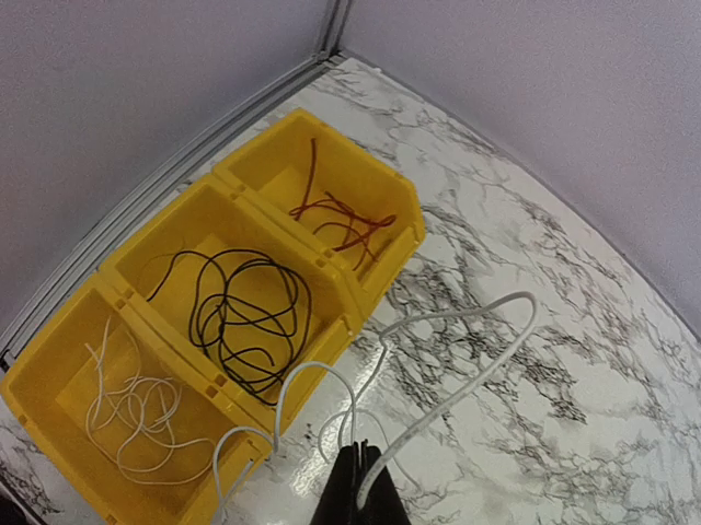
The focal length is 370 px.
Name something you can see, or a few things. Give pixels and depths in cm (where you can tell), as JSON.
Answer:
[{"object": "yellow bin", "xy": [378, 263], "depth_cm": 33.1}, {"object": "single white cable", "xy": [532, 315]}]

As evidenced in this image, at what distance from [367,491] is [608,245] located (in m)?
0.634

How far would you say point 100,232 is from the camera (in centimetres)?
34.9

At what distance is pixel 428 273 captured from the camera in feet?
1.294

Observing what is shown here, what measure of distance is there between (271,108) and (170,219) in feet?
0.871

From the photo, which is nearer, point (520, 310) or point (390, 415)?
point (390, 415)

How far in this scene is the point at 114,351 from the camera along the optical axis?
0.266m

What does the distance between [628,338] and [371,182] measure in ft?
1.491

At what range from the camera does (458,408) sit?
33.9 cm

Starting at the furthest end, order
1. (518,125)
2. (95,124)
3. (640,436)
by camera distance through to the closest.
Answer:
1. (518,125)
2. (640,436)
3. (95,124)

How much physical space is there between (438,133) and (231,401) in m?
0.449

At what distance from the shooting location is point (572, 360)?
1.326ft

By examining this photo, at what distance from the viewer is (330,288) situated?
0.926 feet

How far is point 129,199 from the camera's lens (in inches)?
14.71

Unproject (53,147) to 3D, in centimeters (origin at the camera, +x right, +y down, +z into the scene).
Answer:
(-26.6, -10.8, 23.6)

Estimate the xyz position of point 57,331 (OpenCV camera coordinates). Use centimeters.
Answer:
(-21.0, 4.3, 19.8)

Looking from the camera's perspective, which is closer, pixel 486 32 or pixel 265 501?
pixel 265 501

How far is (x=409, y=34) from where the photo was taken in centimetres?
49.3
